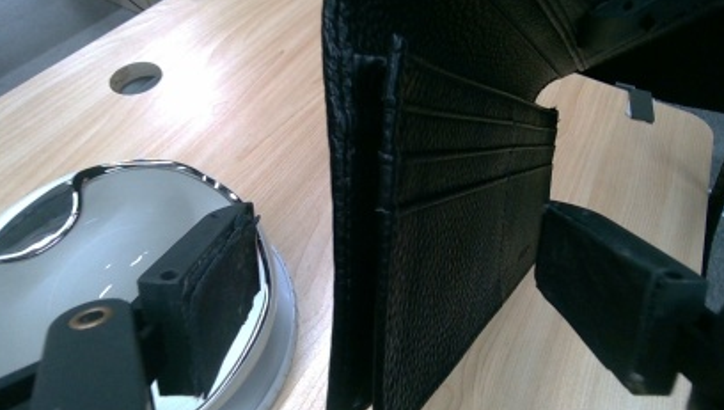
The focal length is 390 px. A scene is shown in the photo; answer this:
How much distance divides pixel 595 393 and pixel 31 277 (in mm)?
311

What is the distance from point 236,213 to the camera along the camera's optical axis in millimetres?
91

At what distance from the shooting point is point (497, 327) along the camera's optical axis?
0.838 feet

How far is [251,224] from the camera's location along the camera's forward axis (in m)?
0.094

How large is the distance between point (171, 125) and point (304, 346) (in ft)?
0.759

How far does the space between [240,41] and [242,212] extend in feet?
1.240

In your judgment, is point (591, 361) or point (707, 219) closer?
point (591, 361)

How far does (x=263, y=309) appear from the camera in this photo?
18.6cm

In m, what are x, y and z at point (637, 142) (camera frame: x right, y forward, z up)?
(0.254, 0.355, 0.057)

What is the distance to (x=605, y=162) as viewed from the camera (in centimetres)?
34.0

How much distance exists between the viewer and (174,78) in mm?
372

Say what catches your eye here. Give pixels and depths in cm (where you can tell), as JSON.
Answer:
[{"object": "shiny round dish", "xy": [87, 256], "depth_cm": 19.6}, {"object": "card-slot panel", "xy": [460, 229]}]

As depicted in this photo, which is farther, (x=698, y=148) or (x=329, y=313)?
(x=698, y=148)

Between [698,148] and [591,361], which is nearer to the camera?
[591,361]

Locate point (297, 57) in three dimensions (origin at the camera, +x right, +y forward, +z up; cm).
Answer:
(-6.8, 40.0, 15.5)

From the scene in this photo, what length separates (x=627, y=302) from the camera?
0.230 ft

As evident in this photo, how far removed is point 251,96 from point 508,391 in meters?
0.319

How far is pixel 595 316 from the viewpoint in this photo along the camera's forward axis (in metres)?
0.079
